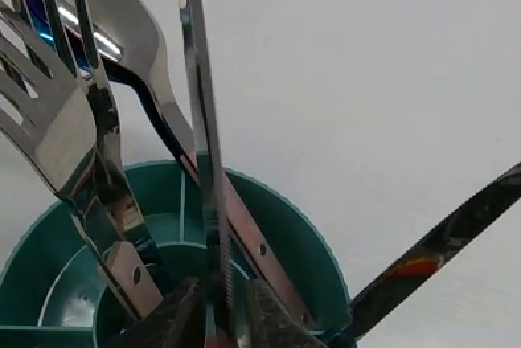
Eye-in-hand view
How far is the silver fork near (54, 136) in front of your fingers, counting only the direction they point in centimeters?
Looks like 1.9cm.

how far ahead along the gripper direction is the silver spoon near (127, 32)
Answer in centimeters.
About 9.7cm, forward only.

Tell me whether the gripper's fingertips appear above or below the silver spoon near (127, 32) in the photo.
The gripper's fingertips appear below the silver spoon near (127, 32) in the photo.

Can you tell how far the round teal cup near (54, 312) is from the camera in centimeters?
Roughly 23.0cm.

